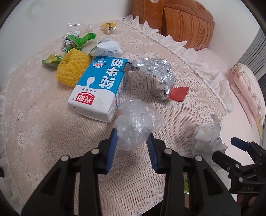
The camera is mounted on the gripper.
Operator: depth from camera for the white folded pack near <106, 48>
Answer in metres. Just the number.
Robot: 0.136
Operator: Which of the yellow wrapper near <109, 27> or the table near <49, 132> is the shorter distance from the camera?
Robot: table
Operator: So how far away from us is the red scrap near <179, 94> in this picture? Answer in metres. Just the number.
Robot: 0.158
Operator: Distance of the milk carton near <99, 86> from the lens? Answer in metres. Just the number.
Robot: 0.132
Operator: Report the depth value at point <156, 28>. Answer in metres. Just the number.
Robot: 0.403
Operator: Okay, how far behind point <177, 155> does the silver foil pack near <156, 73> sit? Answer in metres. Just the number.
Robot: 0.051
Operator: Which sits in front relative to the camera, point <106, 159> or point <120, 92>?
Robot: point <106, 159>
